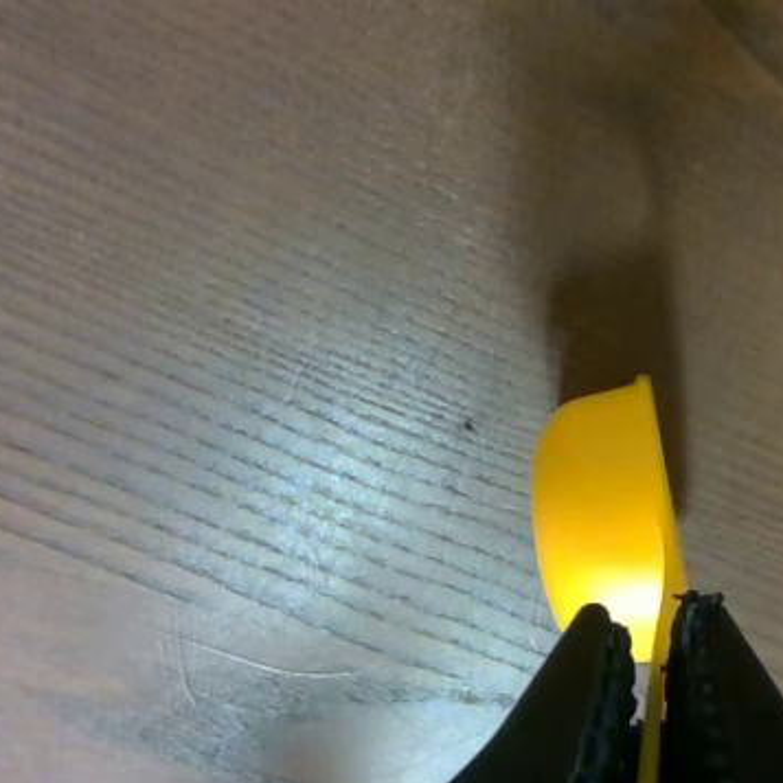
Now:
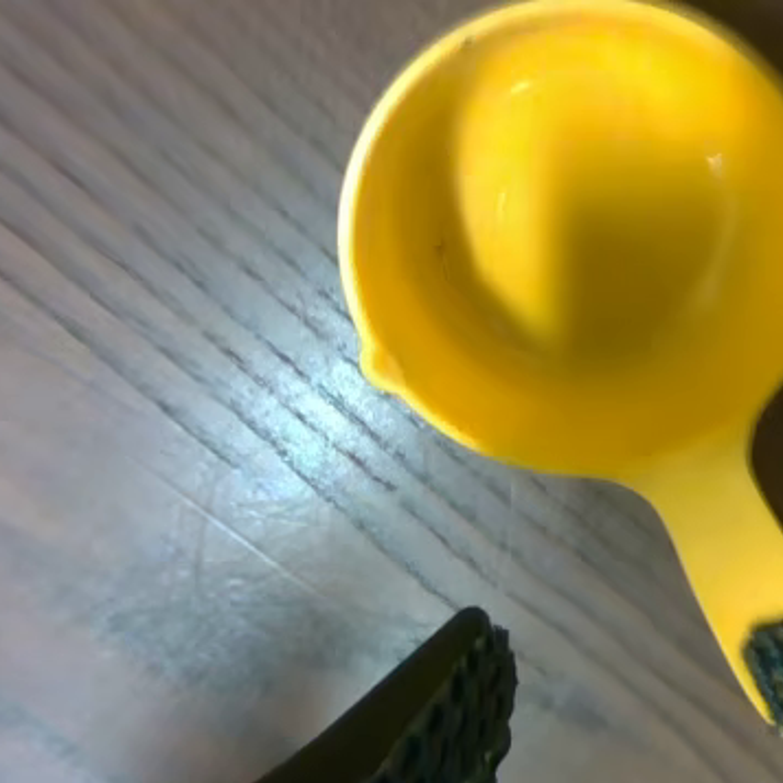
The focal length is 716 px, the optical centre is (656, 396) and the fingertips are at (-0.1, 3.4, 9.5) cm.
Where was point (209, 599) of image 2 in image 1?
[202, 698]
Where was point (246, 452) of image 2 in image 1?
[194, 589]
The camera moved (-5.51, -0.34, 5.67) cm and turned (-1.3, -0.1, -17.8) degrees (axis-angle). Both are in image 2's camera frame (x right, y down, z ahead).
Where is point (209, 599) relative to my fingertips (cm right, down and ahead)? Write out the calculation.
Match in image 1: (202, 698)
Lens distortion: small
With the camera's turn undone = (202, 698) rotated by (1.3, 0.1, 17.8) degrees = (139, 528)
Shift in y = 528 - 599 = -71 px
Pixels from centre = 528 - 396 = 132 px
Depth = (focal length × move down - pixels from centre × move ahead) / shift = (716 × (-0.34) - 132 × 5.67) / (-71) = (-243.44 - 748.44) / (-71) = -991.88 / (-71) = 14.0 cm
Right of the camera ≈ -8.9 cm
Down from the camera ≈ 4.0 cm
From the fingertips = (right, down, depth) - fingertips = (-8.9, 4.0, 14.0) - (-0.1, 3.4, 9.5) = (-8.8, 0.6, 4.5) cm
Would the fingertips close on that exact spot? no
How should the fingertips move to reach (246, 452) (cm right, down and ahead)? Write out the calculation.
Match in image 1: (194, 589)
Lens distortion: small
With the camera's turn undone = (194, 589) rotated by (1.3, 0.1, 17.8) degrees = (163, 423)
Shift in x = 163 - 246 = -83 px
Pixels from centre = 163 - 656 = -493 px
Depth = (focal length × move right - pixels from centre × move ahead) / shift = (716 × (-5.51) - (-493) × 5.67) / (-83) = (-3945.16 - (-2795.31)) / (-83) = -1149.85 / (-83) = 13.9 cm
Right of the camera = (x - centre x) × depth / focal length = (246 - 656) × 13.9 / 716 = -8.0 cm
Down from the camera = (y - centre y) × depth / focal length = (452 - 396) × 13.9 / 716 = 1.1 cm
From the fingertips = (right, down, depth) - fingertips = (-8.0, 1.1, 13.9) - (-0.1, 3.4, 9.5) = (-7.9, -2.3, 4.4) cm
Would the fingertips close on that exact spot? no
